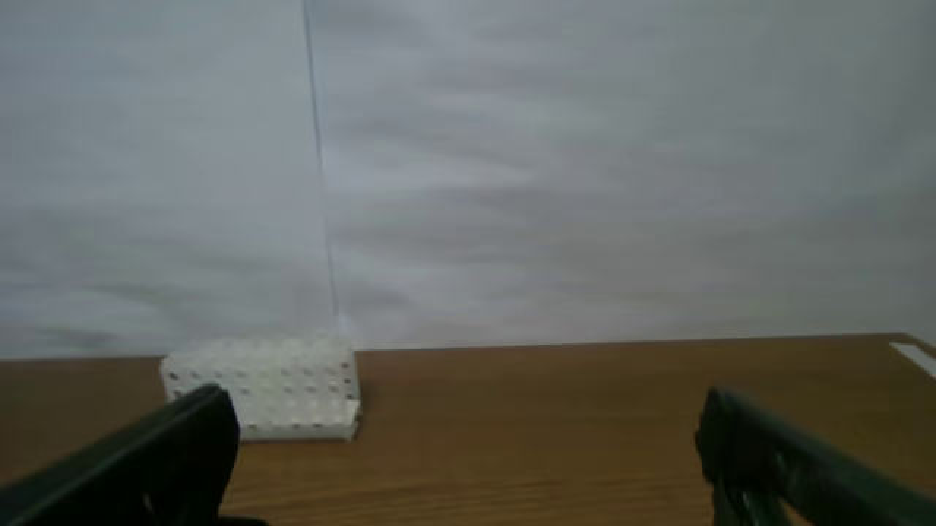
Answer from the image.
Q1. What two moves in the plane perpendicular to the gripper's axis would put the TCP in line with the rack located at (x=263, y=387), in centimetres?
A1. Move 20.6 centimetres left and 25.7 centimetres down.

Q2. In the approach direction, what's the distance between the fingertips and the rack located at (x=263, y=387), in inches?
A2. Still 11.2 inches.

